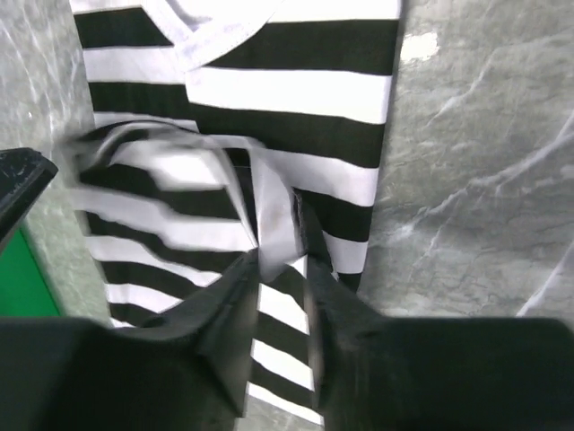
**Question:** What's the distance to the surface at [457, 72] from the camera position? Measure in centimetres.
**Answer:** 13.1 cm

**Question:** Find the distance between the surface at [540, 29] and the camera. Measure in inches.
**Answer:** 4.5 in

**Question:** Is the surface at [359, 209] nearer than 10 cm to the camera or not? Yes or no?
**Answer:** no

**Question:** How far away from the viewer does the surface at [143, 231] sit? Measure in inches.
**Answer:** 9.1 in

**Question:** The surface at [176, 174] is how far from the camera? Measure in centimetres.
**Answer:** 19.4 cm

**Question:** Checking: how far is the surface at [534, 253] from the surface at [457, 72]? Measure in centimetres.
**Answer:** 7.8 cm

